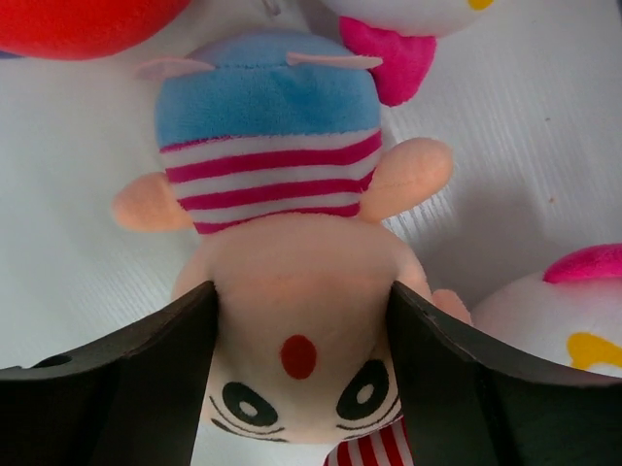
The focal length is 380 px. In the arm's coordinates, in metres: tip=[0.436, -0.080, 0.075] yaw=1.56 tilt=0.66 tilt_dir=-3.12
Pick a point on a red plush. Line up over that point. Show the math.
Red plush: pixel (59, 29)
Spot straight below the gripper: (301, 287)
Error right in the image ≈ -0.081 m
Error up in the image ≈ 0.091 m
Image right, in the arm's axes = (cos(yaw), sin(yaw)) = (cos(1.56), sin(1.56)) = (0.011, 1.000)
Image up, in the arm's axes = (-sin(yaw), cos(yaw)) = (-1.000, 0.011)
Move = error right × image right + error up × image up = -0.081 × (0.011, 1.000) + 0.091 × (-1.000, 0.011) = (-0.092, -0.080) m
New position = tip + move = (0.436, -0.080) + (-0.092, -0.080) = (0.344, -0.160) m
Length of the move = √((-0.092)² + (-0.080)²) = 0.122 m
Lined up to begin with (within 0.02 m)? 0.122 ≥ 0.02, so no
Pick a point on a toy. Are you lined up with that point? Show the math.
Toy: pixel (282, 175)
Spot straight below the gripper: (301, 287)
Error right in the image ≈ -0.006 m
Error up in the image ≈ 0.044 m
Image right, in the arm's axes = (cos(yaw), sin(yaw)) = (cos(1.56), sin(1.56)) = (0.011, 1.000)
Image up, in the arm's axes = (-sin(yaw), cos(yaw)) = (-1.000, 0.011)
Move = error right × image right + error up × image up = -0.006 × (0.011, 1.000) + 0.044 × (-1.000, 0.011) = (-0.044, -0.006) m
New position = tip + move = (0.436, -0.080) + (-0.044, -0.006) = (0.392, -0.086) m
Length of the move = √((-0.044)² + (-0.006)²) = 0.044 m
Lined up (within 0.02 m)? 0.044 ≥ 0.02, so no
